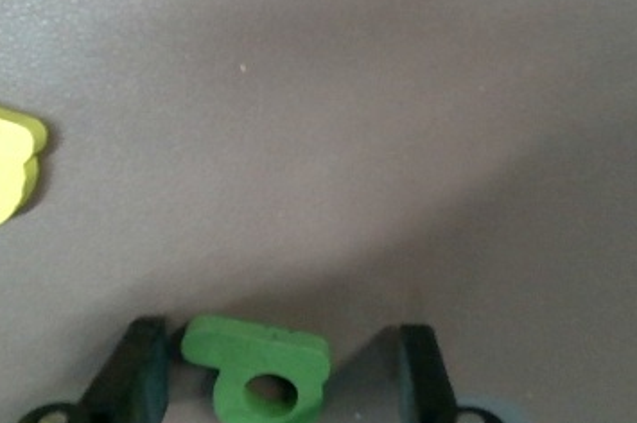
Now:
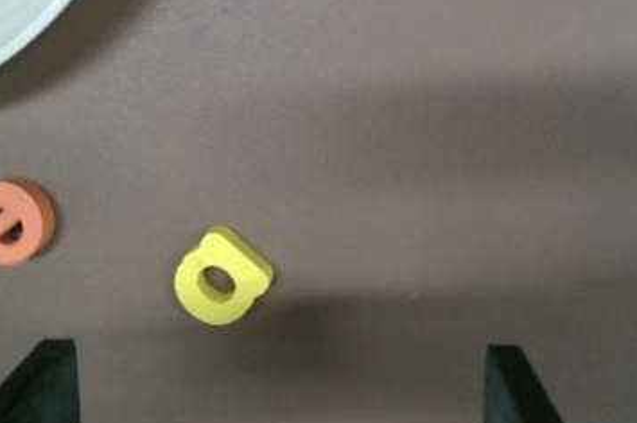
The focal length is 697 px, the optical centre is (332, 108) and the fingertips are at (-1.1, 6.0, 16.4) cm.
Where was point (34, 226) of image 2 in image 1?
out of view
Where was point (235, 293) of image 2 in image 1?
out of view
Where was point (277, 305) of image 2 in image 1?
[71, 198]
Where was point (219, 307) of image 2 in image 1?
out of view
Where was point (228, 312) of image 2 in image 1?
out of view
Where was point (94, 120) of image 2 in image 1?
out of view
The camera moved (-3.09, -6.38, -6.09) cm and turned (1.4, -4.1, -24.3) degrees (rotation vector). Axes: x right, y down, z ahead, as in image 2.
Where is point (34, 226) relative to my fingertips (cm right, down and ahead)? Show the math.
Same point in image 1: out of view, so can't triangulate
Depth ≈ 20.5 cm
Right of the camera = (x - centre x) * depth / focal length = (34 - 332) * 20.5 / 697 = -8.8 cm
Down from the camera = (y - centre y) * depth / focal length = (226 - 108) * 20.5 / 697 = 3.5 cm
Offset = (right, down, depth) - fingertips = (-8.8, 3.5, 20.5) - (-1.1, 6.0, 16.4) = (-7.7, -2.5, 4.1) cm
If I closed now, would that point be between the fingertips? no
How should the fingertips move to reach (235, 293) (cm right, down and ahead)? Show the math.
Same point in image 1: out of view, so can't triangulate
Depth ≈ 20.5 cm
Right of the camera = (x - centre x) * depth / focal length = (235 - 332) * 20.5 / 697 = -2.9 cm
Down from the camera = (y - centre y) * depth / focal length = (293 - 108) * 20.5 / 697 = 5.4 cm
Offset = (right, down, depth) - fingertips = (-2.9, 5.4, 20.5) - (-1.1, 6.0, 16.4) = (-1.8, -0.6, 4.1) cm
If I closed now, would that point be between the fingertips? no
